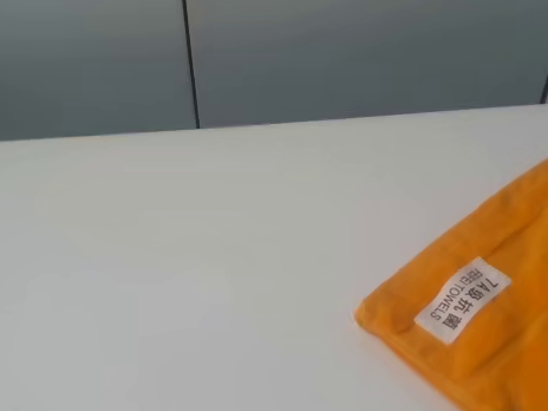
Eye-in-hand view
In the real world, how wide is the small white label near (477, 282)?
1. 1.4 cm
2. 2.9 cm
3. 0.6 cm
2
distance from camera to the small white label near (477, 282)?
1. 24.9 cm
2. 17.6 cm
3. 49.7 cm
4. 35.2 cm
3
